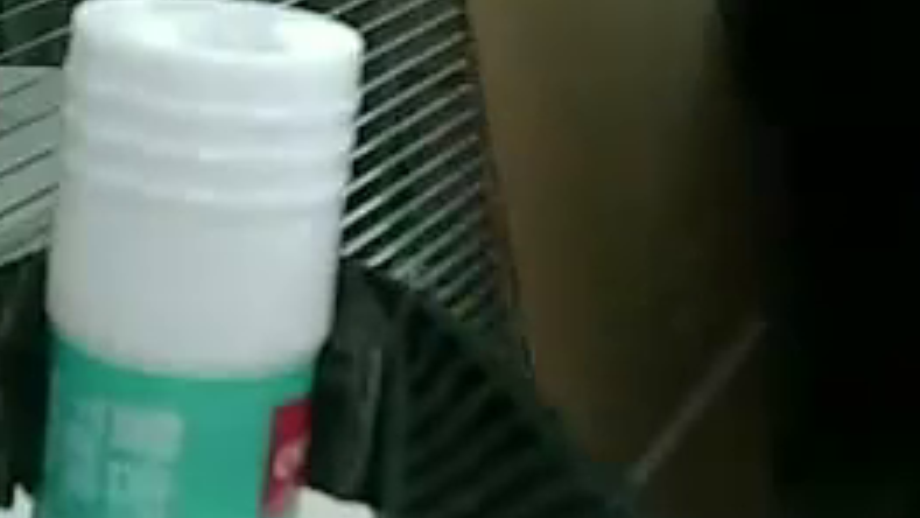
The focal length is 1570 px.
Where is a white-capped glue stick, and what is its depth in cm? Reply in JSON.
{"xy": [194, 390], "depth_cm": 11.7}
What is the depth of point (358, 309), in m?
0.13
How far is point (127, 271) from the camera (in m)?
0.12
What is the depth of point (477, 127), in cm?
124.8
